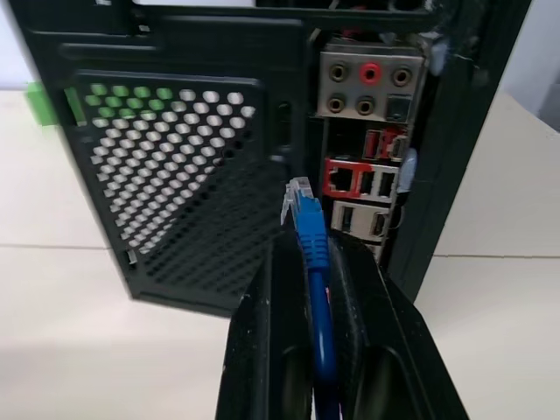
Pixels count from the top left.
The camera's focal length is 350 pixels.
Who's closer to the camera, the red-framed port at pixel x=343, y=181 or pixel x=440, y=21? pixel x=440, y=21
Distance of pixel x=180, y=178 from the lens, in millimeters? 178mm
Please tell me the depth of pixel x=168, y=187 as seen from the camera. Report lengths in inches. 7.2in
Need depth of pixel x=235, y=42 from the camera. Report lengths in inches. 5.2in
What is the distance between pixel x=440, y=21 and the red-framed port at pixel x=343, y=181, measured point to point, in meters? 0.073m
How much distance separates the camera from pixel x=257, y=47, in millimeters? 132mm
